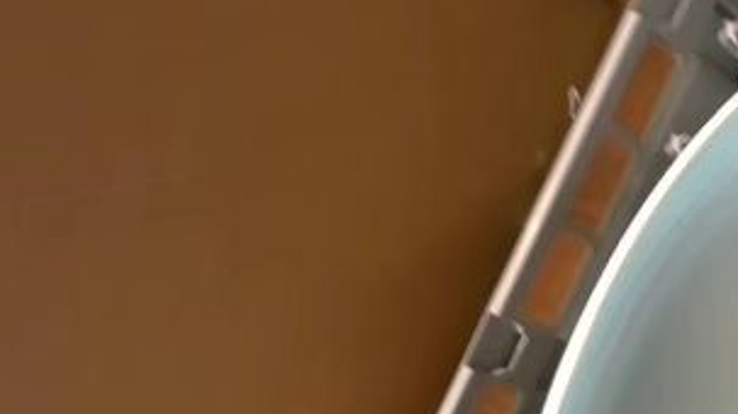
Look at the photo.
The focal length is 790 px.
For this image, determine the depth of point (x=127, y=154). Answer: About 18.5 inches.
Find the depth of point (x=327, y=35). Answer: About 19.6 inches.
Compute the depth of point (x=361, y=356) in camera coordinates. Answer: About 21.0 inches.
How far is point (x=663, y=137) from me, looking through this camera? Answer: About 14.7 inches.
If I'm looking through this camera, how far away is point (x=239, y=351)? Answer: About 19.8 inches.
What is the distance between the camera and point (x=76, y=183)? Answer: About 18.2 inches.
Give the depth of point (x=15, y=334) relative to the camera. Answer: About 18.2 inches.
